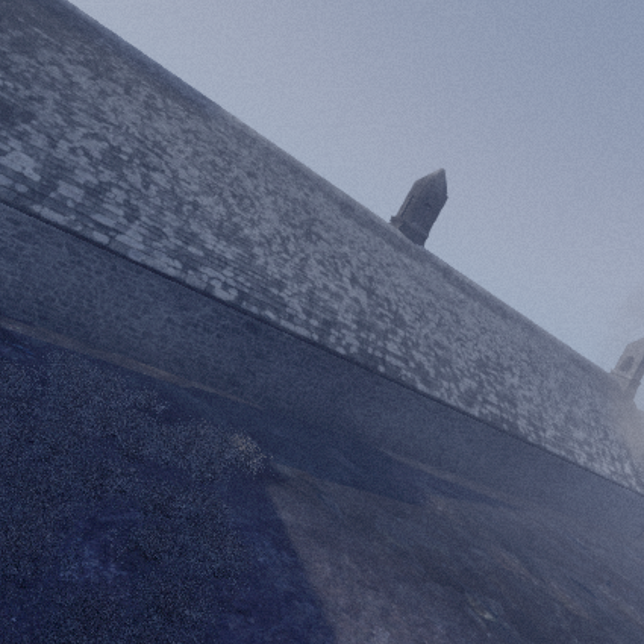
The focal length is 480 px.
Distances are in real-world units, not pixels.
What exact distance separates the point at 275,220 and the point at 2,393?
11668 mm

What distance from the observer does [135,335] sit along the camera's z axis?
51.3 ft

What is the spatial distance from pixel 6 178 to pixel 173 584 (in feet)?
38.3

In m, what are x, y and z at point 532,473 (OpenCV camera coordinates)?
(11.03, 7.90, 24.11)

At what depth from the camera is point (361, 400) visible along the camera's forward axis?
19155mm

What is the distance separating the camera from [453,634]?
9.62 m

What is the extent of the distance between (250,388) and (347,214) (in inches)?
396

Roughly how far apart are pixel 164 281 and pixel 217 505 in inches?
327

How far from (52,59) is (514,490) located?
1026 inches

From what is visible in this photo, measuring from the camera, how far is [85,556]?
24.0ft

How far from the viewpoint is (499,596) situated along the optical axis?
12.2 m

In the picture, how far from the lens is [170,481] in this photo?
31.0ft

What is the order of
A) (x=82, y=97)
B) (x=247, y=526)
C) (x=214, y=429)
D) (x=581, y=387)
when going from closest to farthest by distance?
(x=247, y=526) < (x=214, y=429) < (x=82, y=97) < (x=581, y=387)

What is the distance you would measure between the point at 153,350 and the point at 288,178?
9.79m

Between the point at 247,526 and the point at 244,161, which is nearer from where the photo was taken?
the point at 247,526

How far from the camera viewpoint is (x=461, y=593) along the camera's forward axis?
449 inches

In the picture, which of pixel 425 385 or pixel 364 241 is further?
pixel 364 241

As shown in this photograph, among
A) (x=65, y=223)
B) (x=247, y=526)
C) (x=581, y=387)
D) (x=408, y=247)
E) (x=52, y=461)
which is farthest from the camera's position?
(x=581, y=387)

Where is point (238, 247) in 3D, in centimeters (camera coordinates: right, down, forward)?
(-280, -261, 1749)

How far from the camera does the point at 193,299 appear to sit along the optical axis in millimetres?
15904

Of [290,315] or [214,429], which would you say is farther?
[290,315]

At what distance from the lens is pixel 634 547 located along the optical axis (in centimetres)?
2658

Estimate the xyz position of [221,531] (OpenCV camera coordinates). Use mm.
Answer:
(-1644, 3570, 8611)
